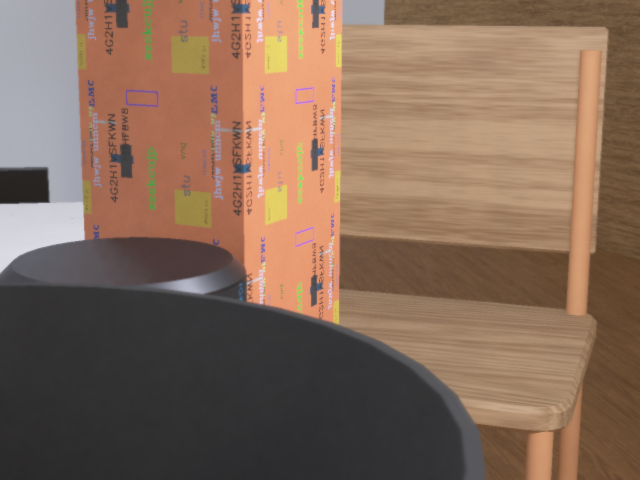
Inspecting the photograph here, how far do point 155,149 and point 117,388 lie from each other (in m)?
0.113

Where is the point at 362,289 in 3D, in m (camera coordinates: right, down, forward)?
(0.136, 0.158, 3.477)

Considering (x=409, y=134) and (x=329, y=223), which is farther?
(x=409, y=134)

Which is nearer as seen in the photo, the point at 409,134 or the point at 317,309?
the point at 317,309

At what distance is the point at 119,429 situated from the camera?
0.920 ft

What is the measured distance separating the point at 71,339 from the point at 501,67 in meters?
1.266

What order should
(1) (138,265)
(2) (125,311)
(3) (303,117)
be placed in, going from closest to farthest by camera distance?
(2) (125,311) → (1) (138,265) → (3) (303,117)

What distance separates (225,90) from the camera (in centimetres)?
35.1

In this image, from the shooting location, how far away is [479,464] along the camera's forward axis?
0.552 feet

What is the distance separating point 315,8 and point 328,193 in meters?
0.069

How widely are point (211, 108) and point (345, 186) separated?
1230mm

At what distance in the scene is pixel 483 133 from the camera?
1.503 meters

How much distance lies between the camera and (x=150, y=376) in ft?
0.904

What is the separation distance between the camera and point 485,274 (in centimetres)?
368.7

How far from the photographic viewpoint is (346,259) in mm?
3898

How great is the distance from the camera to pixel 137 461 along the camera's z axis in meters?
0.281

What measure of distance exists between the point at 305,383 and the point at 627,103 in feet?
12.659

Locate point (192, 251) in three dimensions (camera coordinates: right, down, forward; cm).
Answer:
(-4.0, 0.4, 34.0)

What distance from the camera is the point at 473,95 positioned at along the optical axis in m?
1.497

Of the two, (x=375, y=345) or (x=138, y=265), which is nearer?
(x=375, y=345)

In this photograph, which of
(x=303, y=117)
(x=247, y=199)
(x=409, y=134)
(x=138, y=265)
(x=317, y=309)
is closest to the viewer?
(x=138, y=265)

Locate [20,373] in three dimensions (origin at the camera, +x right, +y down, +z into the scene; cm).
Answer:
(-7.7, 3.4, 28.0)

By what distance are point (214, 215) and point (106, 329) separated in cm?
9.2
